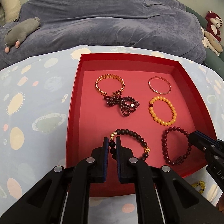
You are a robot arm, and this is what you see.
<question>depth from camera for the blue-covered sofa @ <112, 25>
1. 125.7 centimeters 2. 84.2 centimeters 3. 37.8 centimeters 4. 56.4 centimeters</question>
<answer>4</answer>
<question>what depth is the red tray @ <184, 83> at
1. 20.3 centimeters 2. 35.7 centimeters</question>
<answer>1</answer>
<question>Quick one: depth of pixel <70, 120>?
1. 12.2 centimeters 2. 18.6 centimeters</question>
<answer>1</answer>
<question>For this image, determine the depth of pixel <193, 83>.
1. 4.7 centimeters 2. 17.5 centimeters 3. 9.0 centimeters 4. 33.8 centimeters</question>
<answer>2</answer>
<question>What's the camera depth reading for pixel <121, 94>?
1. 18.8 centimeters 2. 12.1 centimeters</question>
<answer>1</answer>
<question>What depth does the camera see pixel <154, 125> at?
1. 29.0 centimeters 2. 17.6 centimeters 3. 47.8 centimeters</question>
<answer>2</answer>
<question>Is pixel <51, 57> further away from the camera than pixel <81, 80>?
1. No 2. Yes</question>
<answer>2</answer>
